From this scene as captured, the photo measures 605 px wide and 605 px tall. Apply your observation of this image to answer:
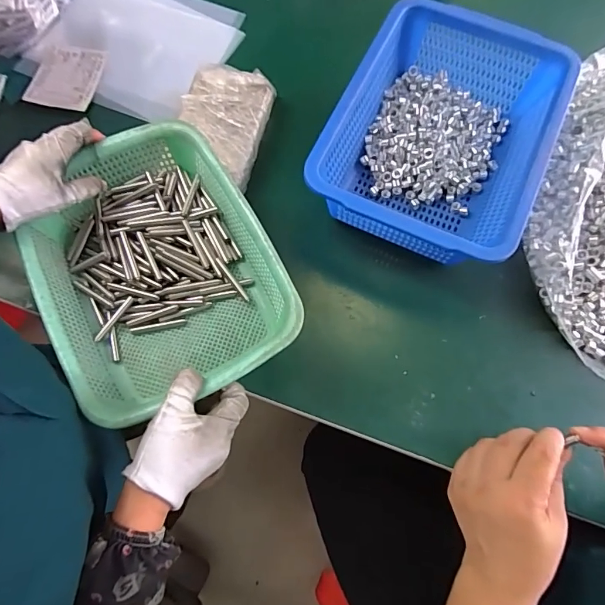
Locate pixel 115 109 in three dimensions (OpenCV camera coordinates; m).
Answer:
(-0.269, -0.275, 0.629)

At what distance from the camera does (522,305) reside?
53.0 cm

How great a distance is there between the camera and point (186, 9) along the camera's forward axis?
2.270 ft

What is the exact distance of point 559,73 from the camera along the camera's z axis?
1.822 feet

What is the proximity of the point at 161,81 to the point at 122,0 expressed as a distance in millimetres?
170

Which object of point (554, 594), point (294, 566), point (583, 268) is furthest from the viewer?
point (294, 566)

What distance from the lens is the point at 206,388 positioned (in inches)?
14.43

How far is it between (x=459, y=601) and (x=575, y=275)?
372 mm

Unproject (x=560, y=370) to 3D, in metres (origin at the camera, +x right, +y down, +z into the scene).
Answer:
(0.295, 0.079, 0.505)

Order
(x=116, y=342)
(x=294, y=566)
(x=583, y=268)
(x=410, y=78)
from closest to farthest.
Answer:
(x=116, y=342) < (x=583, y=268) < (x=410, y=78) < (x=294, y=566)

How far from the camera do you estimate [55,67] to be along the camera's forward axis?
25.42 inches

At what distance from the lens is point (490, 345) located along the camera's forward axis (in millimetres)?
517

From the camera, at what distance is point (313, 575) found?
108.5cm

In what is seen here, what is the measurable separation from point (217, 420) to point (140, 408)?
0.073 metres

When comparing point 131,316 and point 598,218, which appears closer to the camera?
point 131,316

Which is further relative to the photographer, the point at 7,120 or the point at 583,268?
the point at 7,120

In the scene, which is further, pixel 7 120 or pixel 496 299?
pixel 7 120

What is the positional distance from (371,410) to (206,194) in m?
0.310

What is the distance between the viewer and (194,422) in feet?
1.099

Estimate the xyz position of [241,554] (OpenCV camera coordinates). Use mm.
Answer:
(-165, 685, 1139)

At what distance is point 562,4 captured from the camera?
2.429ft

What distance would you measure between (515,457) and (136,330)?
376 mm

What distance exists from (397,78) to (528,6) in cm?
31.9
